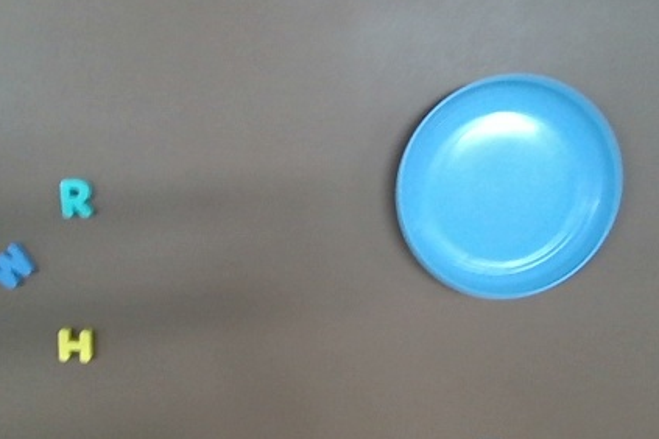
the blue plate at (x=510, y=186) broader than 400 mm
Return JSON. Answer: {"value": false}
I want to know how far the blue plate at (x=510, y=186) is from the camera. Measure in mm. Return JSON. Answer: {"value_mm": 547}
